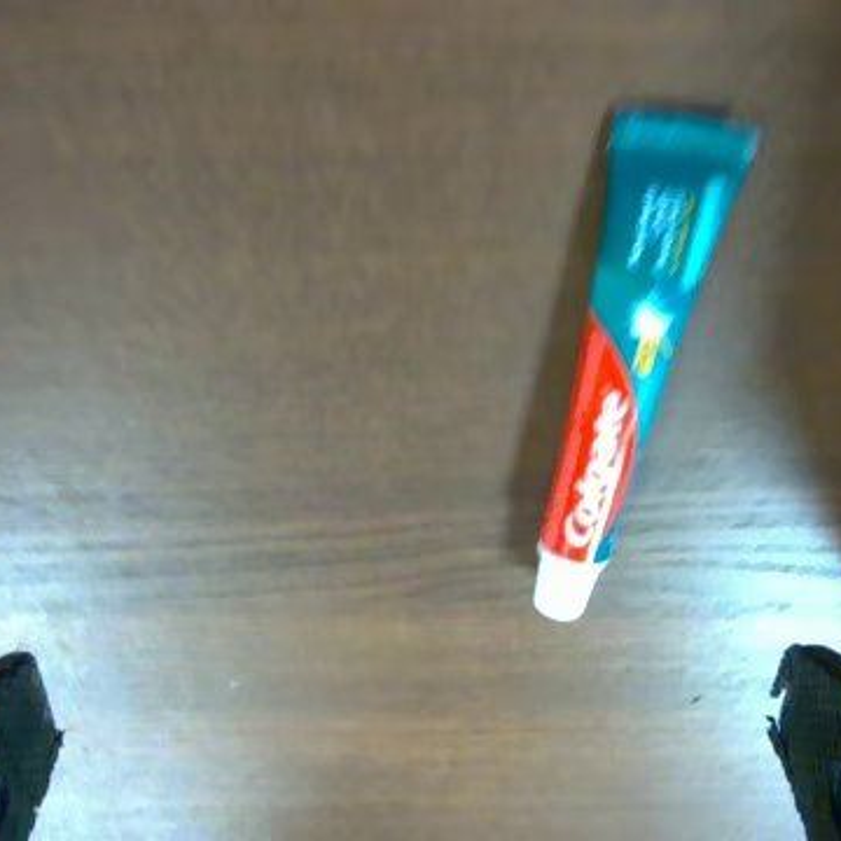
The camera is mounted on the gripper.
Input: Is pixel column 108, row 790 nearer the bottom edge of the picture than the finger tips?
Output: yes
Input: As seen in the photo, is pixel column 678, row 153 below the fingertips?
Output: no
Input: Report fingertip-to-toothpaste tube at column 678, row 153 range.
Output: 15.2 centimetres
